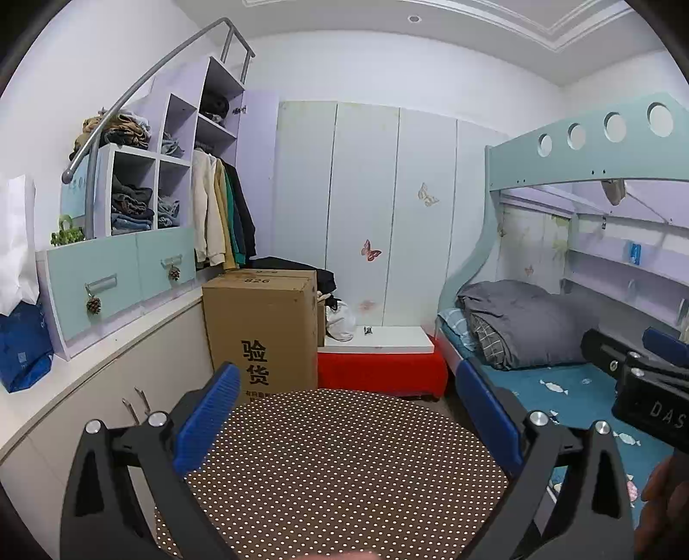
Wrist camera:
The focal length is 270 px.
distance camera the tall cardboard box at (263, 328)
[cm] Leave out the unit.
101
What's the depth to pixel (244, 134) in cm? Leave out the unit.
139
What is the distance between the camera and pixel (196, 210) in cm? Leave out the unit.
102
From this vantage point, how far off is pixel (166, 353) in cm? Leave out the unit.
75
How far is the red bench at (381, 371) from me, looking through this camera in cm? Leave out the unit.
145
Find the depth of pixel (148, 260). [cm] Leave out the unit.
75
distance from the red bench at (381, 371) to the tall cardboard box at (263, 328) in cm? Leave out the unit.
76
